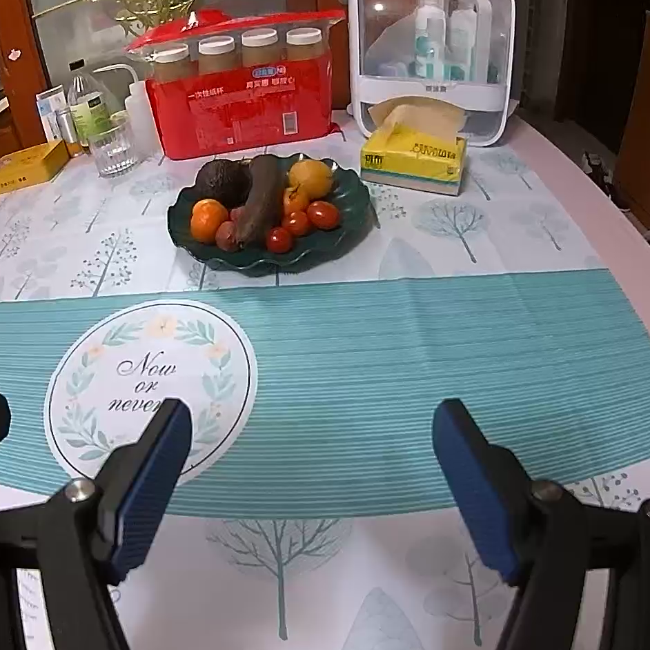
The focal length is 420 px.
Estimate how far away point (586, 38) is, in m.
2.270
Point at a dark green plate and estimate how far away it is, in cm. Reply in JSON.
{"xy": [319, 246], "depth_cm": 44.6}
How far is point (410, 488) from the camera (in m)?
0.264
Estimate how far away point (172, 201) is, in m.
0.565
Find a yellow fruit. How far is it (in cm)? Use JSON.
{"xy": [311, 174], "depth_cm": 49.2}
